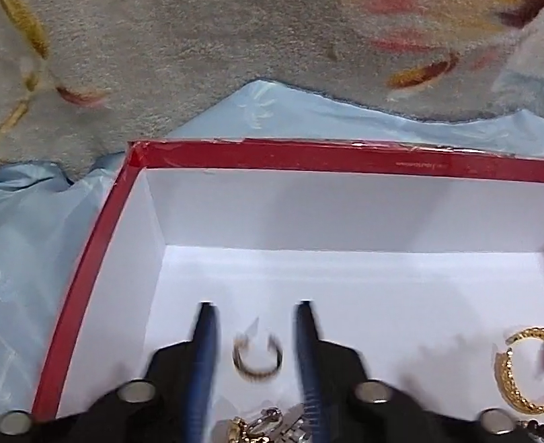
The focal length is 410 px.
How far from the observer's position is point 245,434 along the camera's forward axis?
0.611ft

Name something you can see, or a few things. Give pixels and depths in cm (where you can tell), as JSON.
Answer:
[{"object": "gold hoop bangle", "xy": [534, 371]}, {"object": "small ring", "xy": [257, 355]}, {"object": "red box", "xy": [390, 158], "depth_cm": 22.0}]

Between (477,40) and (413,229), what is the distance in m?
0.147

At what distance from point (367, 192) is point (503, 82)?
0.560 feet

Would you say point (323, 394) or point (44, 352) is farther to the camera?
point (44, 352)

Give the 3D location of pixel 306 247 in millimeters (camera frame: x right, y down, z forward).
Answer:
(23, 17, 276)

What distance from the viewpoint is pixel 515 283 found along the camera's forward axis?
26.0cm

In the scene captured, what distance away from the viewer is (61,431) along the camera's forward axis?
0.068 m

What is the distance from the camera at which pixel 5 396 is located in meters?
0.198

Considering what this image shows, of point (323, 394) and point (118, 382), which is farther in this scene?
point (118, 382)

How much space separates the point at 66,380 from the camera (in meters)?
0.143

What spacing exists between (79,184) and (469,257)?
0.964 ft

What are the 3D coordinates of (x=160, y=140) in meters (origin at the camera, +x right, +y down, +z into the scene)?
(-0.061, -0.045, 0.220)

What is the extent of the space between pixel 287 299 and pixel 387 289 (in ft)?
0.216

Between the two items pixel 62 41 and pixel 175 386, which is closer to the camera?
pixel 175 386

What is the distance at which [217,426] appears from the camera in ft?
0.663

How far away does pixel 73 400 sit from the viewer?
145 millimetres

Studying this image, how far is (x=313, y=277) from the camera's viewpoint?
266 millimetres
